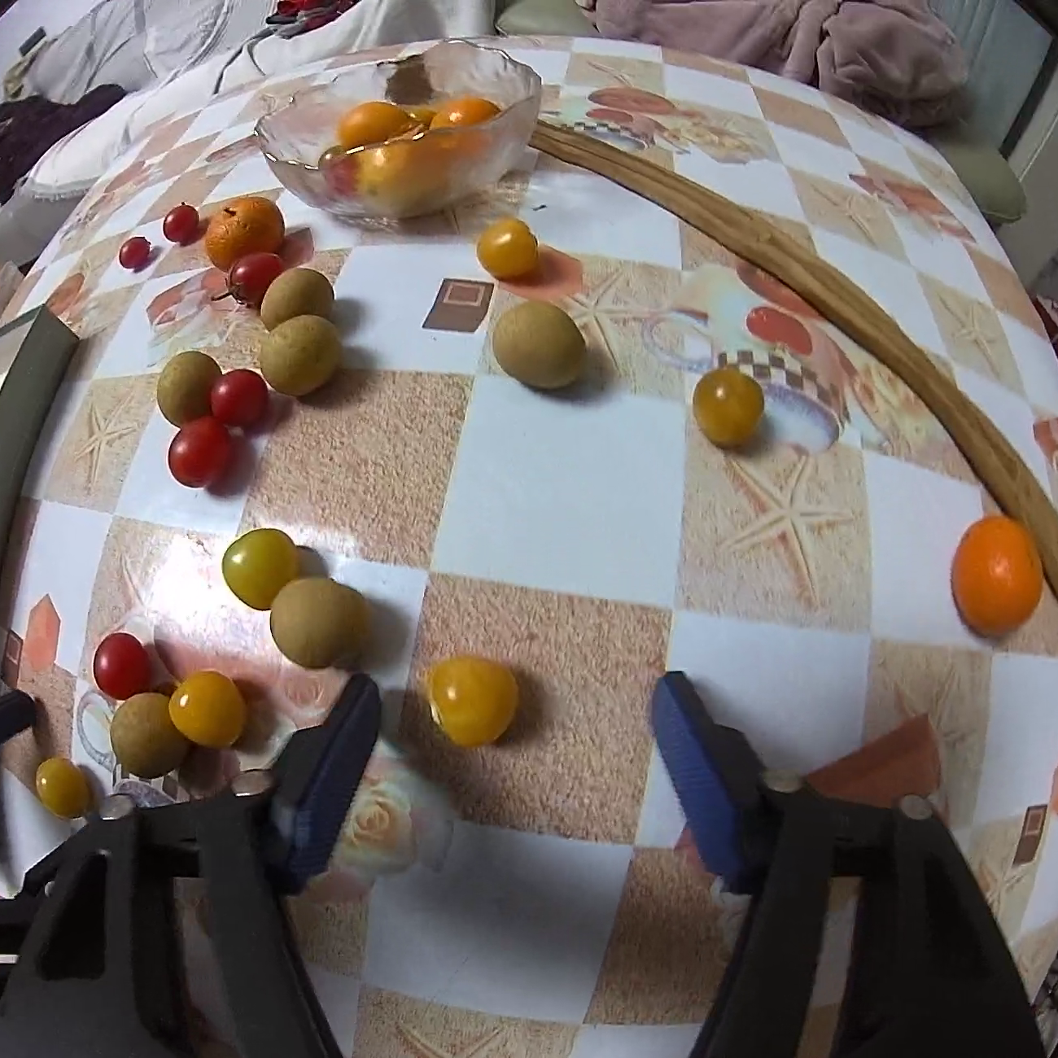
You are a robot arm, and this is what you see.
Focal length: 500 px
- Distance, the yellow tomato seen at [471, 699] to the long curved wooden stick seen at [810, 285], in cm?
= 18.7
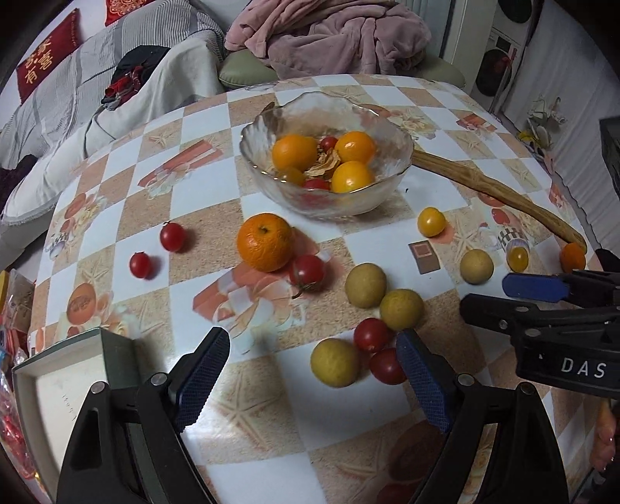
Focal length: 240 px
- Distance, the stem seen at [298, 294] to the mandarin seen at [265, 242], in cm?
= 4.0
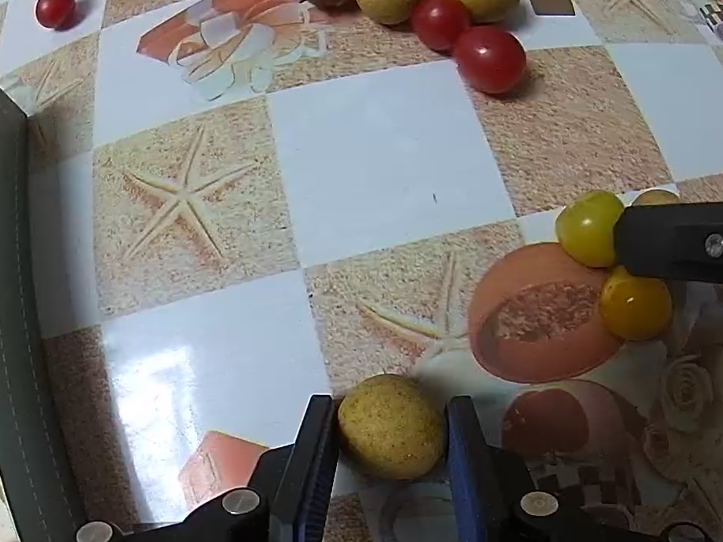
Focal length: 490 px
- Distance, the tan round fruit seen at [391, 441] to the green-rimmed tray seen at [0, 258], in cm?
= 12.9
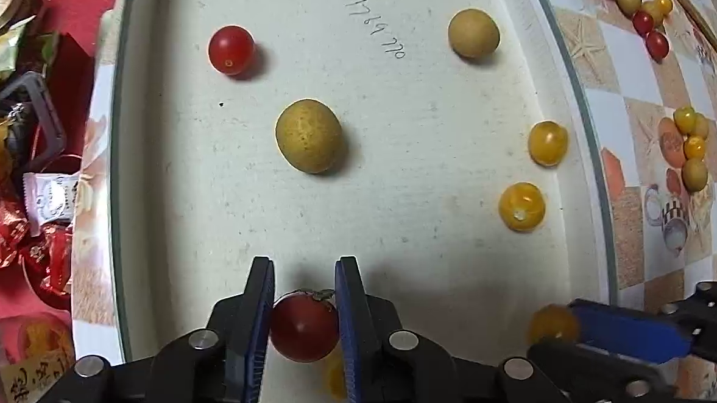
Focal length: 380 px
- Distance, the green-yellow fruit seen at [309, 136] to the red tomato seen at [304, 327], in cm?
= 6.7
